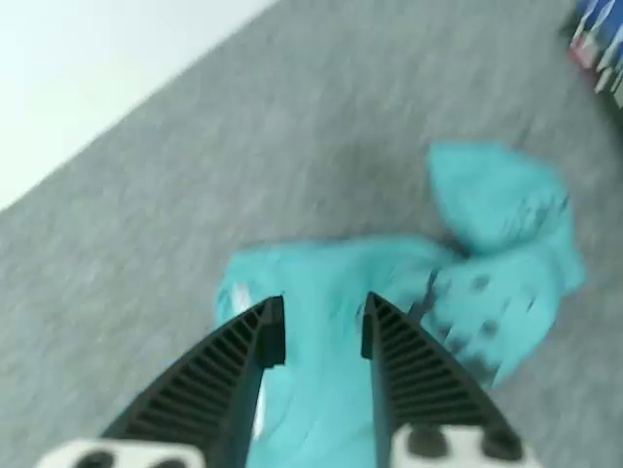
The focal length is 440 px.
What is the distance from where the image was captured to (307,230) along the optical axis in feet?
1.16

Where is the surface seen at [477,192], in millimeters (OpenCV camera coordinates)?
(121, -30, 317)

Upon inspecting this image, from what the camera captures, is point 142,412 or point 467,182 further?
point 467,182

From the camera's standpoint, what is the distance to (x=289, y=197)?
1.192ft

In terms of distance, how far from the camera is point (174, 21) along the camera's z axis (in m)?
0.40

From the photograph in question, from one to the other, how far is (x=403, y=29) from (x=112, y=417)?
0.40 m

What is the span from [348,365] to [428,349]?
21.5cm

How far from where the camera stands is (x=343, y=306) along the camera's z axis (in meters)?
0.32

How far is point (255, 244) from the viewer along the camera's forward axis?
358 millimetres

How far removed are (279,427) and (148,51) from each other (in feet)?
1.13

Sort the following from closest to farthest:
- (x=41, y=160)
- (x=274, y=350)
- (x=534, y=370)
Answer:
(x=274, y=350) < (x=534, y=370) < (x=41, y=160)

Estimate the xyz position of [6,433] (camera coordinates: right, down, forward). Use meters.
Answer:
(-0.248, 0.163, 0.357)

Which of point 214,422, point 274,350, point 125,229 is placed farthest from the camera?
point 125,229

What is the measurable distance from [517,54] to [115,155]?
1.191 feet

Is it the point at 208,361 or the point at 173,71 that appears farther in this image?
the point at 173,71

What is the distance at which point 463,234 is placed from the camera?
12.59 inches

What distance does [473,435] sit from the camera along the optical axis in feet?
0.25

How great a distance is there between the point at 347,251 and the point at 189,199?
0.15 m

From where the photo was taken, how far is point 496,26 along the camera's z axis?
0.37m

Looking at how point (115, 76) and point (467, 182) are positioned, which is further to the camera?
point (115, 76)

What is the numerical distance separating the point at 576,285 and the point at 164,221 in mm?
322

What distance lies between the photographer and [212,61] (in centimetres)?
42.1

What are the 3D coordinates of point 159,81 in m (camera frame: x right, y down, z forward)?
(-0.147, -0.149, 0.431)
